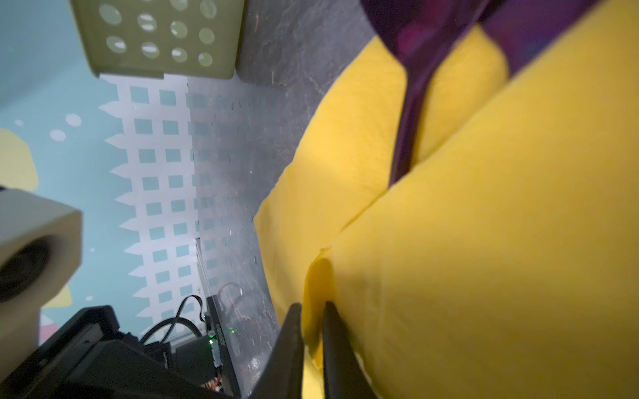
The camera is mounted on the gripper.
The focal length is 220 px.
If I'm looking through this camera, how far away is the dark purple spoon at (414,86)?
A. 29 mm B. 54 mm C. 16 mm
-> B
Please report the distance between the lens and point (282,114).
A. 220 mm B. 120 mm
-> B
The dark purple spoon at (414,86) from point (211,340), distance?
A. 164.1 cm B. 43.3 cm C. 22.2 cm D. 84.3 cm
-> B
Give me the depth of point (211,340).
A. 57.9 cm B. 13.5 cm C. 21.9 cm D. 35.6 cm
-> D
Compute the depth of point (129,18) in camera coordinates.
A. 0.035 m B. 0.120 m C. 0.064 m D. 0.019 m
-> B
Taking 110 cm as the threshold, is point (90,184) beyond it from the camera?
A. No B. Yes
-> A
